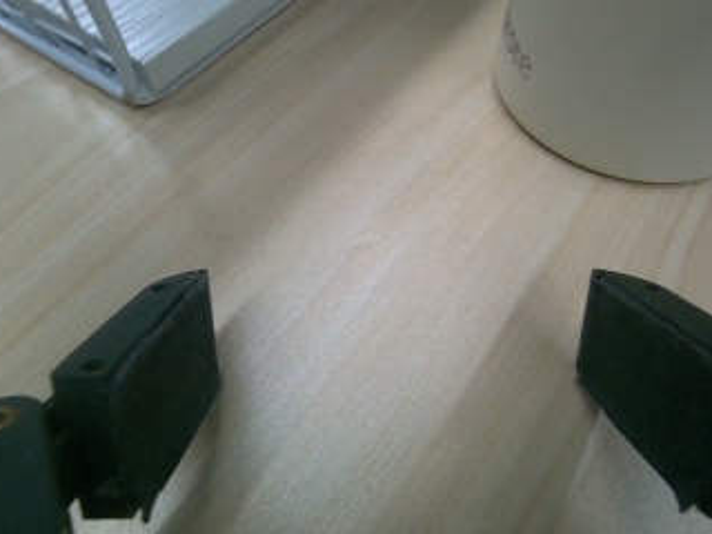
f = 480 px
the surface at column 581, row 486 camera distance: 4 inches
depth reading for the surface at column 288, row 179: 5 inches
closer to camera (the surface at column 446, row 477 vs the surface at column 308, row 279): The surface at column 446, row 477
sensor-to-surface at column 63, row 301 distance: 5 inches
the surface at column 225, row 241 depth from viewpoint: 5 inches
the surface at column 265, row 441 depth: 4 inches
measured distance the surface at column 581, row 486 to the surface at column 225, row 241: 4 inches
